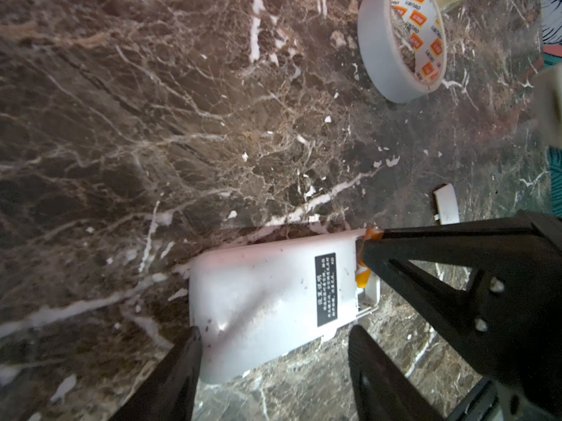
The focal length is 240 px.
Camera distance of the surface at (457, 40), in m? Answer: approximately 0.283 metres
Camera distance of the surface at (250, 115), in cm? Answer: approximately 13.4 centimetres
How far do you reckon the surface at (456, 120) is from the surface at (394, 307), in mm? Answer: approximately 216 millimetres
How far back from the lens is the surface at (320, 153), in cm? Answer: approximately 16.3 centimetres
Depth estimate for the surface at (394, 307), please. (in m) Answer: approximately 0.209 metres
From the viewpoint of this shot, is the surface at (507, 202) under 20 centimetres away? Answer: no
